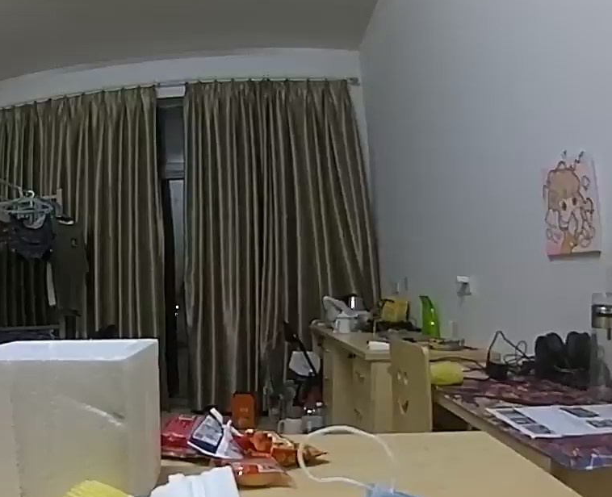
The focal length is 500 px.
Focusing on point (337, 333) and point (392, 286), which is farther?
point (392, 286)

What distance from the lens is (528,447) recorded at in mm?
652

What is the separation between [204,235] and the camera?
3860 mm

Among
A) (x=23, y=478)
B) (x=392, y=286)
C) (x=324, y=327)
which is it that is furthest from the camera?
(x=392, y=286)

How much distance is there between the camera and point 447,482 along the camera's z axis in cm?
51.5

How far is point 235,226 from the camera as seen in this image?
3.869m

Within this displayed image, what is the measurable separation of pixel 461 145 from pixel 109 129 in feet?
9.467

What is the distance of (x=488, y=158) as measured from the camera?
2.011 metres

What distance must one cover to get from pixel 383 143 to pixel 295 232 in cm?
100.8

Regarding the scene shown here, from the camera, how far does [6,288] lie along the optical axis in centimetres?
364.2

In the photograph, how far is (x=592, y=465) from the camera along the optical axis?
557 millimetres

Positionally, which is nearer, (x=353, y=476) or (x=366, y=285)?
(x=353, y=476)

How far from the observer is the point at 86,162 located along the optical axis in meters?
3.834

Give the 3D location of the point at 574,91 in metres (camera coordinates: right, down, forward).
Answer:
(0.860, -0.539, 1.348)

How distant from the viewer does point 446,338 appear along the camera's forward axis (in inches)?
97.99

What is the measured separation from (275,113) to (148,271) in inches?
66.18

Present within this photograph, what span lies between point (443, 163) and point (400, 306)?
0.996 metres

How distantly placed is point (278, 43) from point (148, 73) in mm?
1138

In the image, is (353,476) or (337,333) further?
(337,333)

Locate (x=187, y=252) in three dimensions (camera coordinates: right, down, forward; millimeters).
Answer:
(-925, 26, 3843)

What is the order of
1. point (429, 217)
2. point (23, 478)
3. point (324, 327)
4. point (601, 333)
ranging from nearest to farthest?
1. point (23, 478)
2. point (601, 333)
3. point (429, 217)
4. point (324, 327)

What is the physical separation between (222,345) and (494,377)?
2.813 metres

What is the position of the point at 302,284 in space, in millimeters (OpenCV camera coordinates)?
(-30, 281, 3900)
